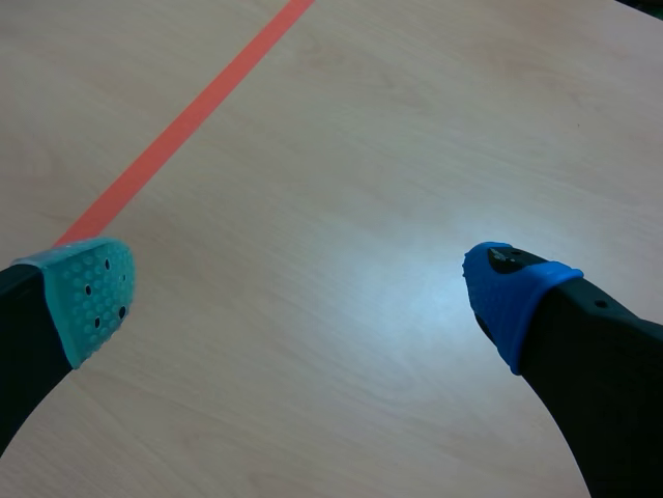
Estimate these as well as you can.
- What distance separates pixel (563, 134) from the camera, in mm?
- 388 mm
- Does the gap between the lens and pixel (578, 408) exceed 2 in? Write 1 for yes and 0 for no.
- 1
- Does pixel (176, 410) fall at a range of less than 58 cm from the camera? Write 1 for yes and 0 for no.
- 1
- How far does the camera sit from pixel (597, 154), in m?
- 0.383 m
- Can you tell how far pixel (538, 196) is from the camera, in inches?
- 13.9 in
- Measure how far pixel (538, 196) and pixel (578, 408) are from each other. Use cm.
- 31.5 cm
